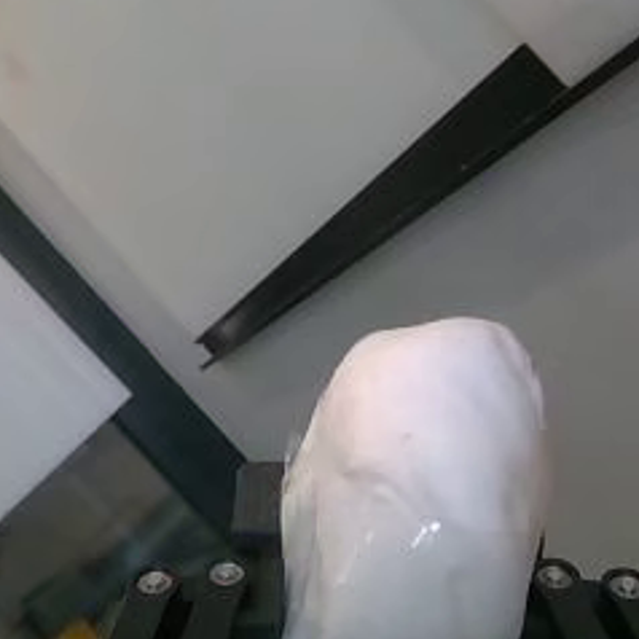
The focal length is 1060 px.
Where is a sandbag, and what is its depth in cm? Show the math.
Position in the image: (422, 495)
Endpoints: (283, 504), (543, 512)
Size in pixels = √((543 − 283)² + (512 − 504)²) = 260 px
Real size ≈ 3.6 cm
Distance = focal length × real size / size in pixels = 1060 × 3.6 / 260 = 14.7 cm
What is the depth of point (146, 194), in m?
1.645
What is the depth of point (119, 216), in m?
1.826
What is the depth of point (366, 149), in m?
1.040
